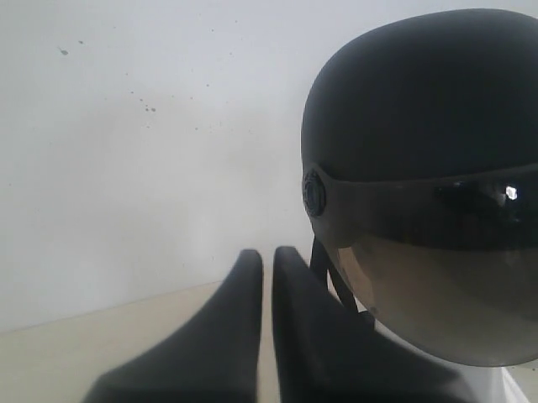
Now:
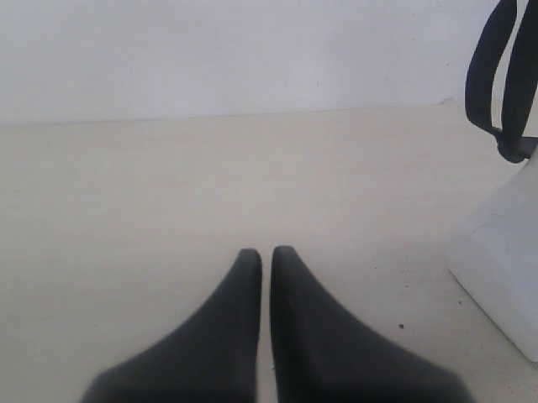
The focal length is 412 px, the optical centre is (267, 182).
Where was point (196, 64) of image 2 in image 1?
[99, 270]
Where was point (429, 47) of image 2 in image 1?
[302, 224]
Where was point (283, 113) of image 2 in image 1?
[188, 297]
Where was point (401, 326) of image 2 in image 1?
out of view
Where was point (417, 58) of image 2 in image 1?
[295, 233]
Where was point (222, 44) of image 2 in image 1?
[123, 249]
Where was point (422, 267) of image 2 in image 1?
out of view
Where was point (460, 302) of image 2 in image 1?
out of view
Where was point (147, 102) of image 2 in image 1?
[51, 313]
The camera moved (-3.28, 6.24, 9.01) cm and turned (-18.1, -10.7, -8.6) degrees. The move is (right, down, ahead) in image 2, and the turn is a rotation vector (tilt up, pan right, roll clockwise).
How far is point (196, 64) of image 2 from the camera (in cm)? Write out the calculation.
Match in image 1: (99, 270)
Lens distortion: small
Corrected for the turn = (99, 270) rotated by (18.1, 10.7, 8.6) degrees = (184, 118)
Disparity in y = 118 - 64 = 54 px
Pixels from centre = 118 - 182 = -64 px
Depth = (focal length * move down - pixels from centre * move ahead) / disparity = (412 * 6.24 - (-64) * 9.01) / 54 = (2570.88 - (-576.64)) / 54 = 3147.52 / 54 = 58.3 cm
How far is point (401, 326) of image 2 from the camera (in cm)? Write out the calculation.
Match in image 1: out of view, so can't triangulate
Estimated depth: about 31.8 cm
